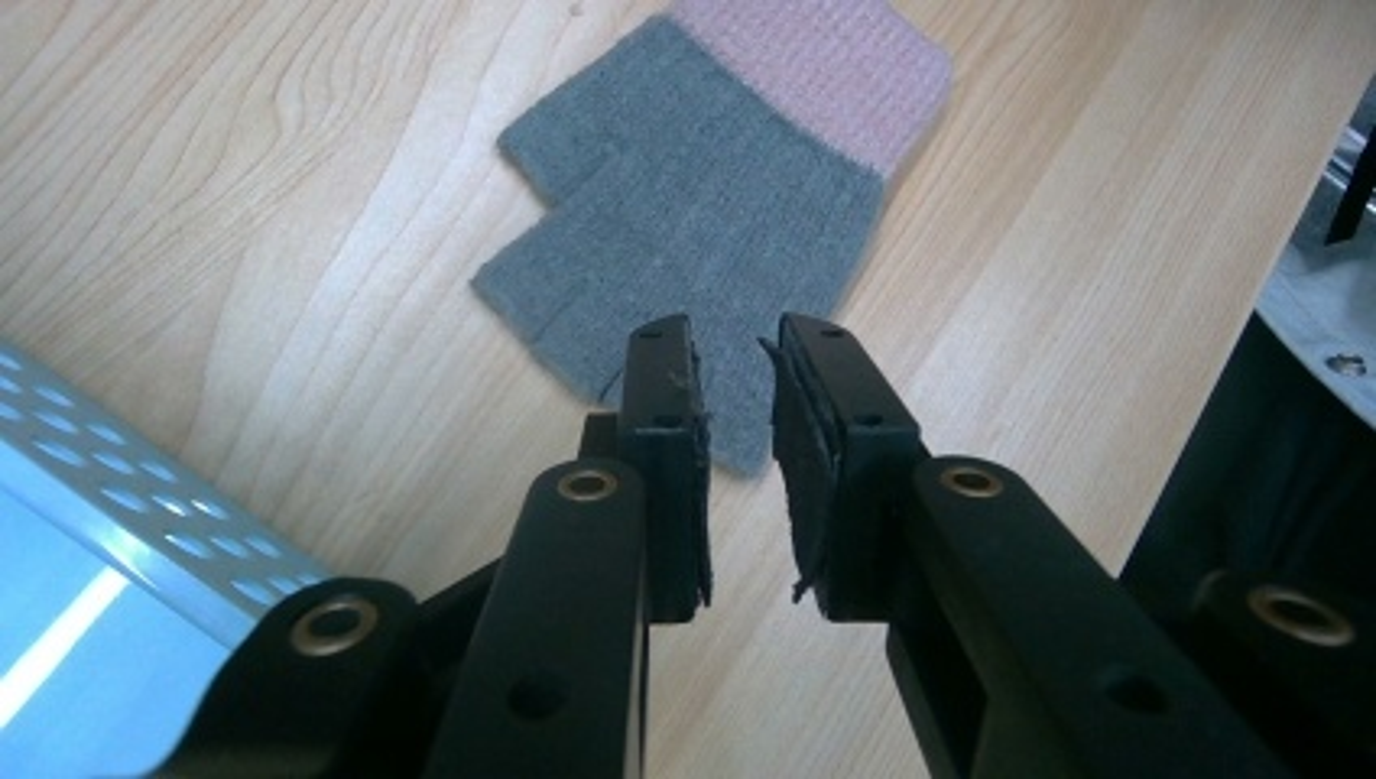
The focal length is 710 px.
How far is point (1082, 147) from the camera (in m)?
0.232
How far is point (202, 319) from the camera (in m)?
0.190
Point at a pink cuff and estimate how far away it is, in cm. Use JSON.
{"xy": [832, 56], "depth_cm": 22.4}
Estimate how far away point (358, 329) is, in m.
0.194
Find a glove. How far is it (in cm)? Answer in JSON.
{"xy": [709, 154], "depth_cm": 20.7}
